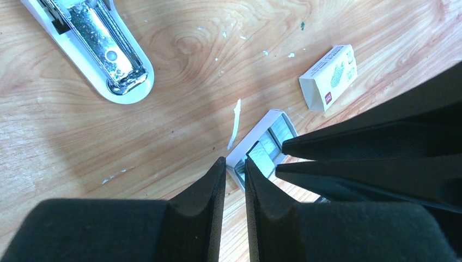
Does the direction the gripper faces take it within 36mm of the small white box at (328, 78)? Yes or no? No.
Does the direction the gripper faces take it within 40mm of the stapler at (85, 27)? Yes or no? No.
Advance the TCP 100mm along its approach direction: would it remain short of the small white box at (328, 78)? Yes or no? No.
